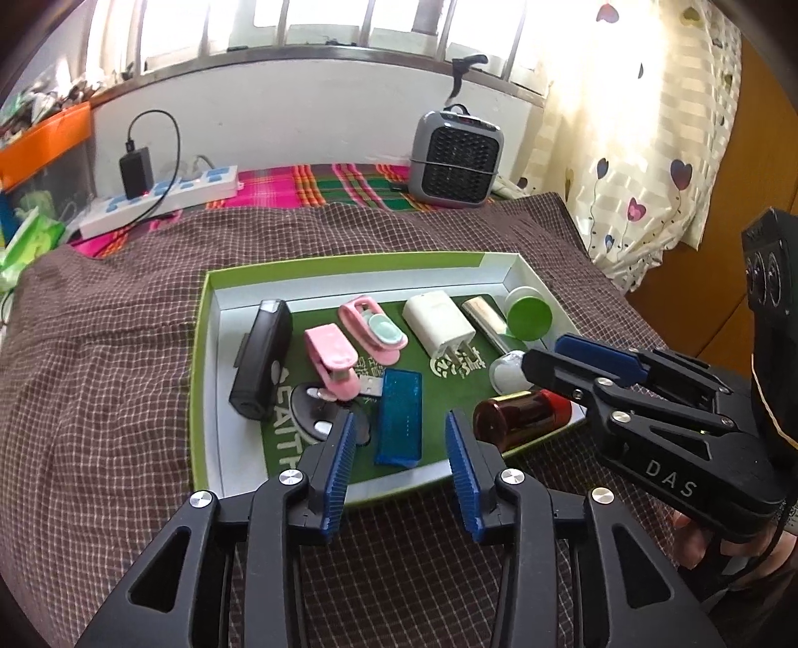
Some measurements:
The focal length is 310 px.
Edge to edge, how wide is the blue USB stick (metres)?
0.022
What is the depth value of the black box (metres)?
0.139
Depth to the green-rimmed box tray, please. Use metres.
0.138
